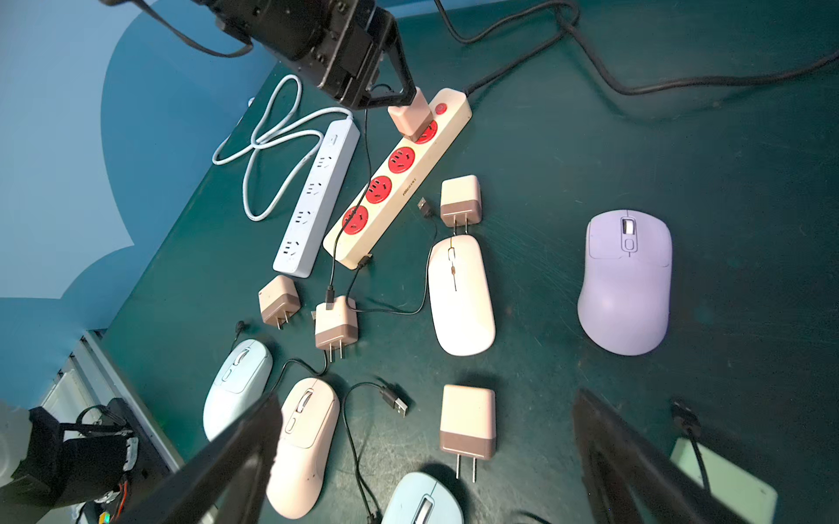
Find the distance between the flat pink mouse at (460, 295) and the pink adapter at (410, 118). No need to be exact.
Answer:
about 202 millimeters
Please tell me the depth of the pink adapter as seen from the camera. No need to be exact.
Answer:
about 345 millimeters
What's nearer the camera in this picture, the lavender mouse at (629, 280) or the flat pink mouse at (460, 295)?
Answer:
the lavender mouse
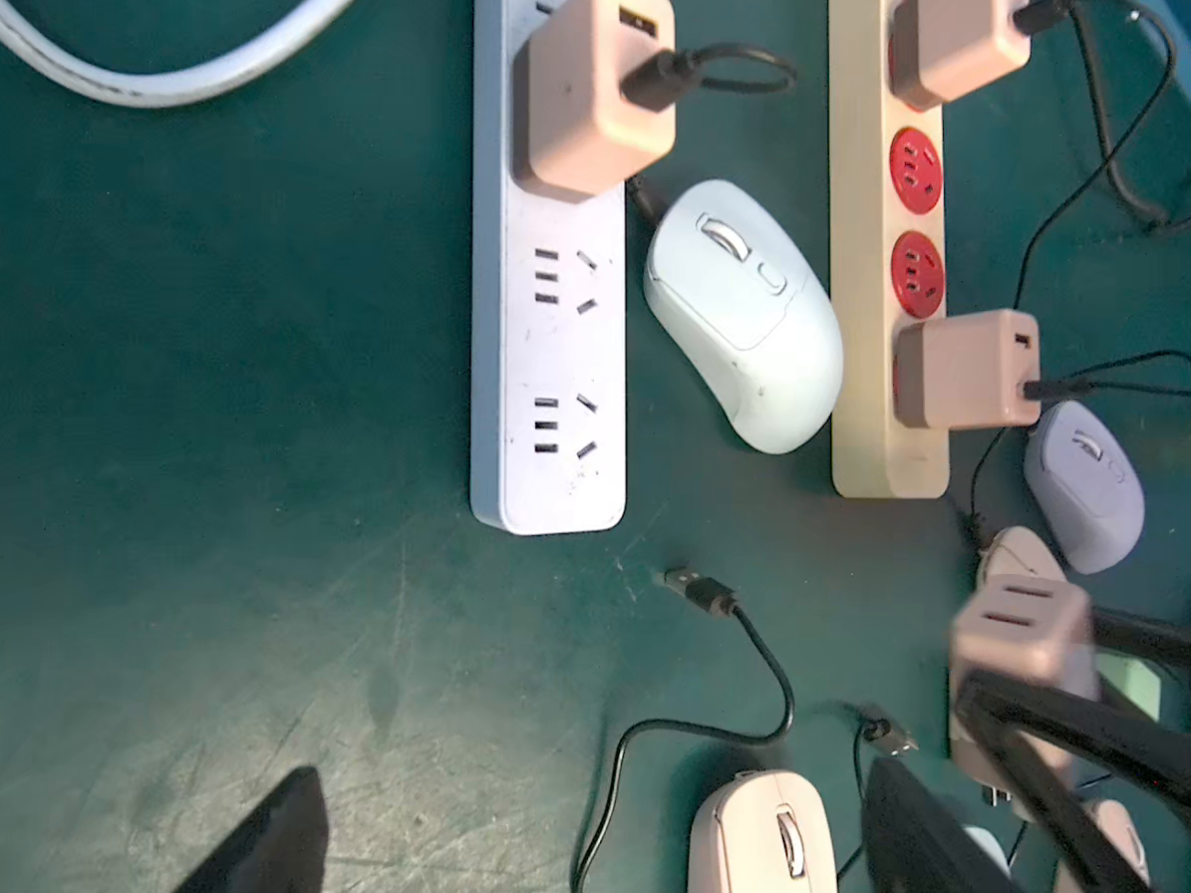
Please tell me the depth of the pale blue mouse as seen from the camera. No need to be exact.
Answer:
about 237 millimeters
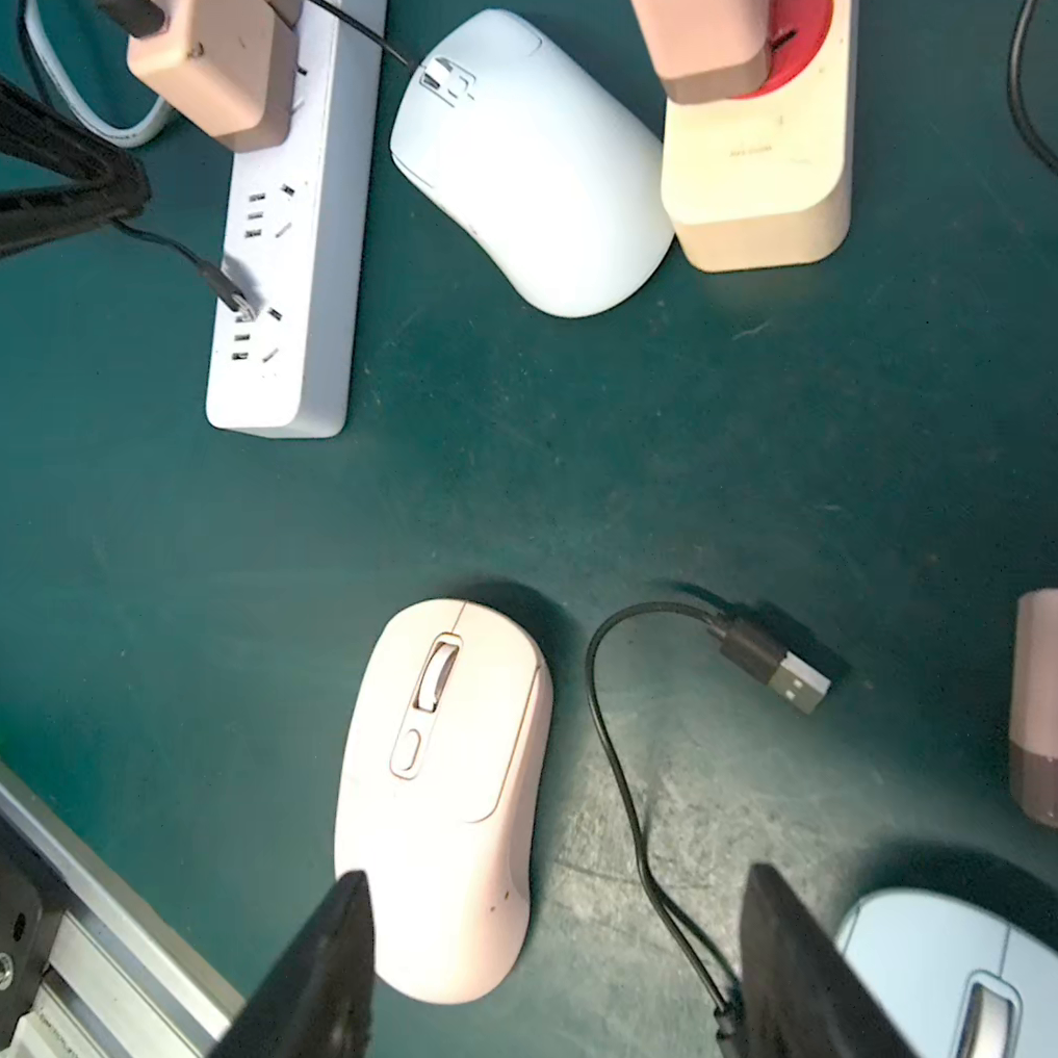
Please tell me the depth of the thin lead as seen from the camera. No need to be exact.
Answer:
about 266 millimeters
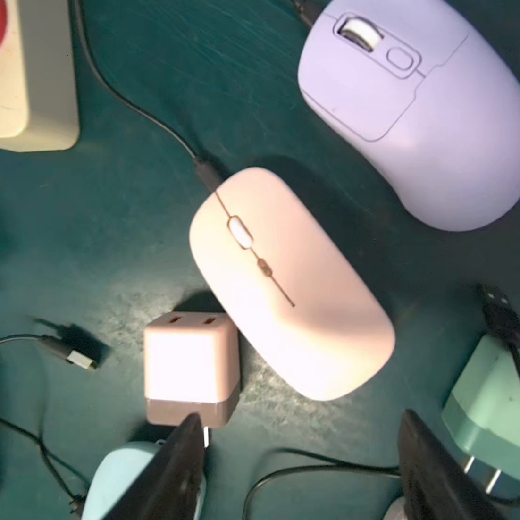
Please tell me the depth of the flat pink mouse as seen from the camera. No need to be exact.
Answer:
about 139 millimeters
